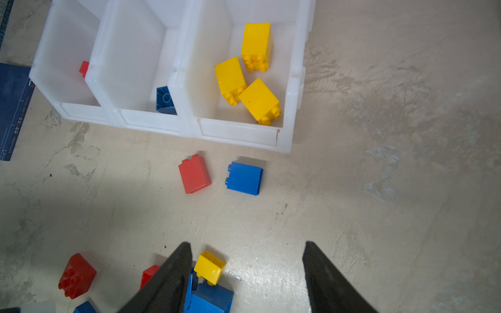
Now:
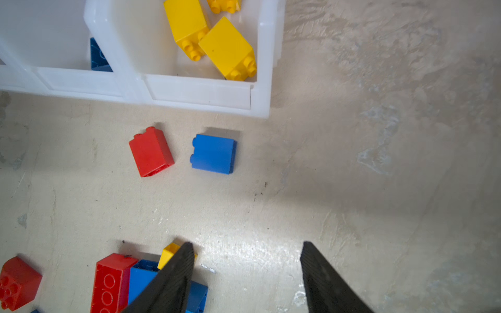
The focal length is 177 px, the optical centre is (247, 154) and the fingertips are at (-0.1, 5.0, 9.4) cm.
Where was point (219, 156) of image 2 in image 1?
[248, 180]
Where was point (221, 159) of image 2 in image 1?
[251, 183]
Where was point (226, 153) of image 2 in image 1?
[254, 178]
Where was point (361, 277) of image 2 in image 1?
[370, 294]
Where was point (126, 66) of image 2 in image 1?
[188, 113]
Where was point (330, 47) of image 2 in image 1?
[340, 98]
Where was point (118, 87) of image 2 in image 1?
[177, 125]
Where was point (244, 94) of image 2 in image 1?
[272, 135]
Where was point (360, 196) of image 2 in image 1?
[367, 221]
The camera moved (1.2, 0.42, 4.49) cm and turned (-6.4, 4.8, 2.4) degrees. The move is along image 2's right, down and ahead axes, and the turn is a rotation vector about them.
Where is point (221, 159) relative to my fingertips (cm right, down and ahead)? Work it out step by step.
Match in image 1: (251, 183)
Lens distortion: small
Corrected for the turn = (251, 183) rotated by (6.4, -4.8, -2.4) degrees = (237, 163)
Disparity in x = 237 - 221 = 16 px
Pixels from centre = 237 - 247 = -10 px
Depth = (focal length × move right - pixels from centre × move ahead) / disparity = (177 × 1.2 - (-10) × 4.49) / 16 = (212.4 - (-44.9)) / 16 = 257.3 / 16 = 16.1 cm
Right of the camera = (x - centre x) × depth / focal length = (221 - 247) × 16.1 / 177 = -2.4 cm
Down from the camera = (y - centre y) × depth / focal length = (159 - 154) × 16.1 / 177 = 0.5 cm
Offset = (right, down, depth) - fingertips = (-2.4, 0.5, 16.1) - (-0.1, 5.0, 9.4) = (-2.3, -4.5, 6.7) cm
Is that point where the fingertips would close? no
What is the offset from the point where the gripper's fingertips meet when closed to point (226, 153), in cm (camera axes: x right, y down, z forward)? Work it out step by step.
Match in image 1: (254, 178)
Lens distortion: small
Corrected for the turn = (254, 178) rotated by (6.4, -4.8, -2.4) degrees = (240, 158)
Disparity in x = 240 - 226 = 14 px
Pixels from centre = 240 - 247 = -7 px
Depth = (focal length × move right - pixels from centre × move ahead) / disparity = (177 × 1.2 - (-7) × 4.49) / 14 = (212.4 - (-31.43)) / 14 = 243.83 / 14 = 17.4 cm
Right of the camera = (x - centre x) × depth / focal length = (226 - 247) × 17.4 / 177 = -2.1 cm
Down from the camera = (y - centre y) × depth / focal length = (153 - 154) × 17.4 / 177 = -0.1 cm
Offset = (right, down, depth) - fingertips = (-2.1, -0.1, 17.4) - (-0.1, 5.0, 9.4) = (-2.0, -5.1, 8.0) cm
Is that point where the fingertips would close? no
